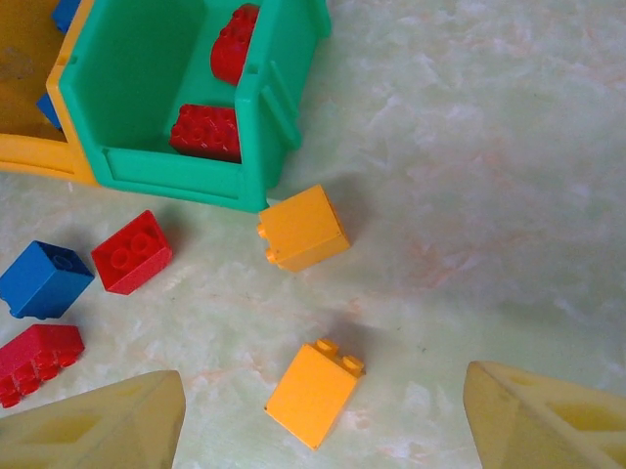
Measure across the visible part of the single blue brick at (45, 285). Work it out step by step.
Physical size: about 4.4 cm
Endpoints: (17, 259), (69, 307)
Size in pixels = sqrt((69 - 17)^2 + (307 - 259)^2) = 71 px
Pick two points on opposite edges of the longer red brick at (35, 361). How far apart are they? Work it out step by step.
Physical size: about 3.3 cm
Endpoints: (18, 336), (48, 379)
Size in pixels = sqrt((48 - 18)^2 + (379 - 336)^2) = 52 px
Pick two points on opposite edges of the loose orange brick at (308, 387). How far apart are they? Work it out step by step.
Physical size: about 3.2 cm
Endpoints: (285, 373), (344, 409)
Size in pixels = sqrt((344 - 285)^2 + (409 - 373)^2) = 69 px
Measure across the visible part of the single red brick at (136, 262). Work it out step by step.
Physical size: about 3.7 cm
Endpoints: (115, 233), (149, 279)
Size in pixels = sqrt((149 - 115)^2 + (279 - 233)^2) = 57 px
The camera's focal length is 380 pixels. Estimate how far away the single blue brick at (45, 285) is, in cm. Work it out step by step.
Distance from the camera = focal length * physical size / size in pixels = 380 * 4.4 / 71 = 23.5 cm
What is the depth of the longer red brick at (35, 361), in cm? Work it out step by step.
Distance from the camera = focal length * physical size / size in pixels = 380 * 3.3 / 52 = 24.1 cm
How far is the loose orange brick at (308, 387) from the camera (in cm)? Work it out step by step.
Distance from the camera = focal length * physical size / size in pixels = 380 * 3.2 / 69 = 17.6 cm
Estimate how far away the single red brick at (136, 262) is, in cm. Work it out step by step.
Distance from the camera = focal length * physical size / size in pixels = 380 * 3.7 / 57 = 24.7 cm
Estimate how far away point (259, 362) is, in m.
0.222
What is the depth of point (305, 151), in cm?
25.2
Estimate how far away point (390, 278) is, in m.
0.217
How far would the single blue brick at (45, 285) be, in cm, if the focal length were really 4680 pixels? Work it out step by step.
Distance from the camera = focal length * physical size / size in pixels = 4680 * 4.4 / 71 = 290.0 cm
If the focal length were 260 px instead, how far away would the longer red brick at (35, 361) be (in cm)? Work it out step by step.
Distance from the camera = focal length * physical size / size in pixels = 260 * 3.3 / 52 = 16.5 cm
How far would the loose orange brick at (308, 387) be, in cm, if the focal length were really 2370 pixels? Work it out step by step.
Distance from the camera = focal length * physical size / size in pixels = 2370 * 3.2 / 69 = 109.9 cm
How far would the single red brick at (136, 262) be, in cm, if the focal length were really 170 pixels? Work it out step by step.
Distance from the camera = focal length * physical size / size in pixels = 170 * 3.7 / 57 = 11.0 cm
